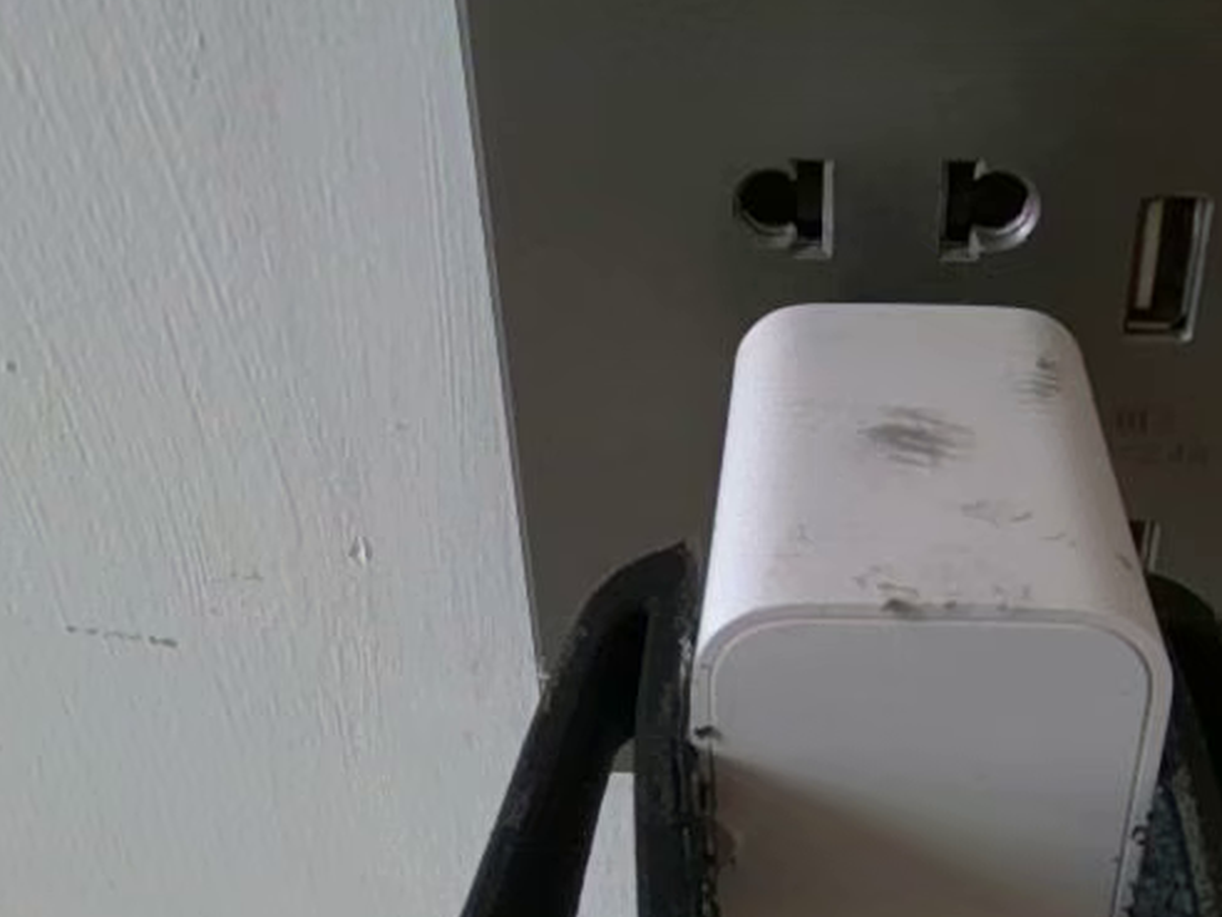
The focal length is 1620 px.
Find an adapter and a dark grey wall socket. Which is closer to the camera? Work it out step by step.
Adapter: pixel (935, 756), depth: about 10.3 cm
Dark grey wall socket: pixel (1004, 60), depth: about 12.5 cm
Depths: 10.3 < 12.5
Answer: adapter
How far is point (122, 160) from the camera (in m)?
0.143
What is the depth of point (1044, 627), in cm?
9.7
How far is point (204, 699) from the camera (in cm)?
18.2
